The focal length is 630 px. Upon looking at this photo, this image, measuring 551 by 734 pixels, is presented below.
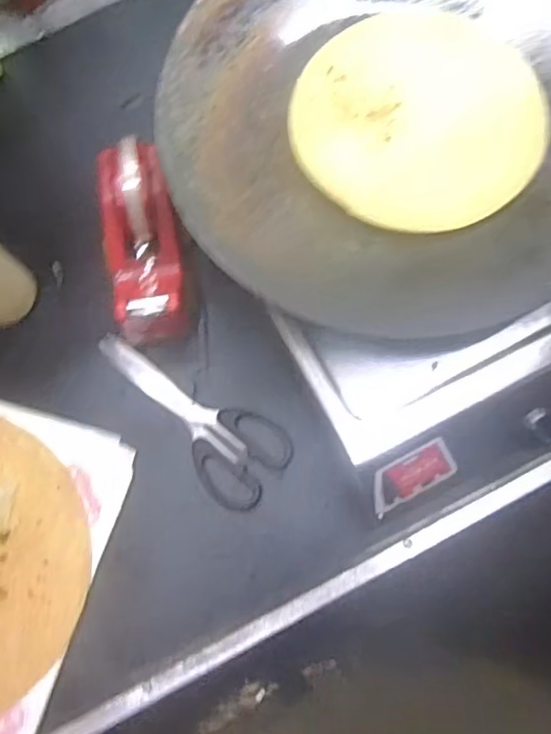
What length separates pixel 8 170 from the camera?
68.2 centimetres

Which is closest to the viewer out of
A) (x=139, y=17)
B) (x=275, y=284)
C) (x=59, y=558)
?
(x=275, y=284)

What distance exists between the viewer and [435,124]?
1.513 feet

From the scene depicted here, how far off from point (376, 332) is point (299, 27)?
0.246 metres

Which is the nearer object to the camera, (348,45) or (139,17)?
(348,45)

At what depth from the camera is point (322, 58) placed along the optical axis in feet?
1.553

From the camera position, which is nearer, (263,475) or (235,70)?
(235,70)

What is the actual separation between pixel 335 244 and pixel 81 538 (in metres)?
0.332

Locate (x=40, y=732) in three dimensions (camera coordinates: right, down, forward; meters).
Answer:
(-0.185, 0.285, 0.506)

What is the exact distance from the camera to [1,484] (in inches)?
21.77

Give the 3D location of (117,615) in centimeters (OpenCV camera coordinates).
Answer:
(-13.3, 20.7, 53.7)

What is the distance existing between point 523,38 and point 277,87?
18.5cm

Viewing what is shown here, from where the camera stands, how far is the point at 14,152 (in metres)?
0.680

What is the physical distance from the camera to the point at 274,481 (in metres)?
0.562

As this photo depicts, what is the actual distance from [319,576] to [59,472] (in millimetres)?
242

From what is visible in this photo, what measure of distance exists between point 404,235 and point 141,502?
1.036ft

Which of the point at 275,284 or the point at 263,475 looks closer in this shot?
the point at 275,284

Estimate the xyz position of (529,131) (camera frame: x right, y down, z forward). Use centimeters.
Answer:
(18.1, -16.9, 45.0)

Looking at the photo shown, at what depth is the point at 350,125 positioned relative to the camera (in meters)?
0.464

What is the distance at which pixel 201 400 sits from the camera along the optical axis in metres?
0.572

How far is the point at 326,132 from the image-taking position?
1.514ft

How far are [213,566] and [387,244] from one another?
12.17 inches

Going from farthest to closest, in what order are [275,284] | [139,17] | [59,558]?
[139,17], [59,558], [275,284]
